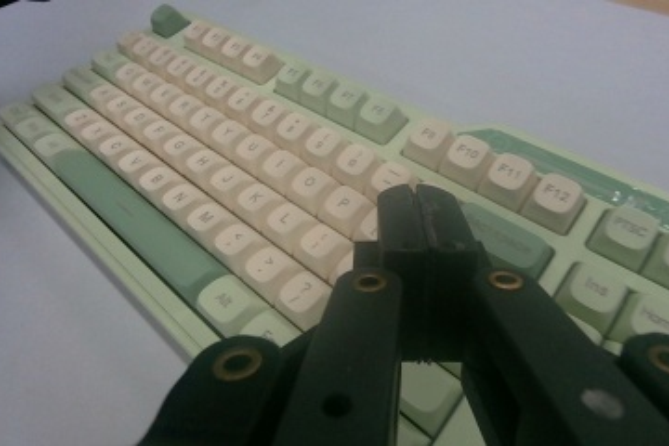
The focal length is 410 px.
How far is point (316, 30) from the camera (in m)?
0.307
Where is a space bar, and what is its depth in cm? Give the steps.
Pixel: (183, 264)
Edges: (121, 238), (151, 205)
Size in the image = sqrt((151 - 121)^2 + (238 - 205)^2) = 45 px
Actual size: about 1.8 cm
Distance = focal length * actual size / size in the image = 410 * 1.8 / 45 = 16.4 cm
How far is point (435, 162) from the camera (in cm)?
16.9
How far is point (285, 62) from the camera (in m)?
0.224
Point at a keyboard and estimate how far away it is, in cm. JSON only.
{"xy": [210, 157], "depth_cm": 18.6}
